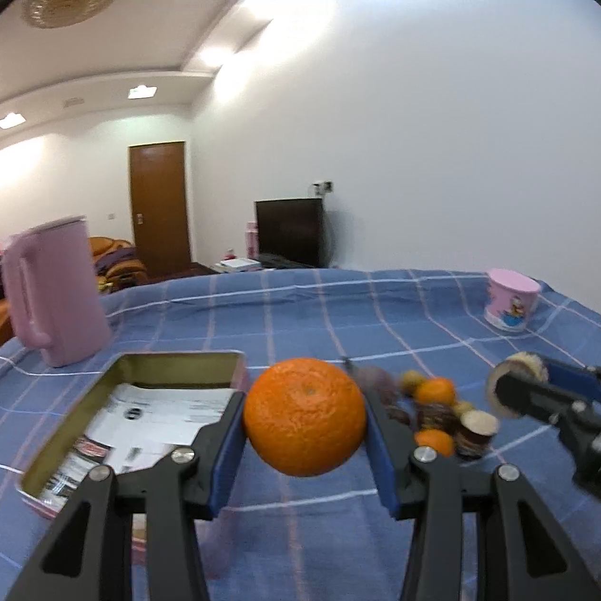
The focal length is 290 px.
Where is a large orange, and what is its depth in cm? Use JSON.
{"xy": [305, 409], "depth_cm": 9.3}
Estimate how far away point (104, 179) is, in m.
2.989
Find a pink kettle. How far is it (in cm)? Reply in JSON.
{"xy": [62, 293], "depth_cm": 31.1}
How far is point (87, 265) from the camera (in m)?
0.353
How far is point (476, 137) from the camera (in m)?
0.855
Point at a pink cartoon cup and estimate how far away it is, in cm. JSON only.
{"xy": [514, 293], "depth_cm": 38.0}
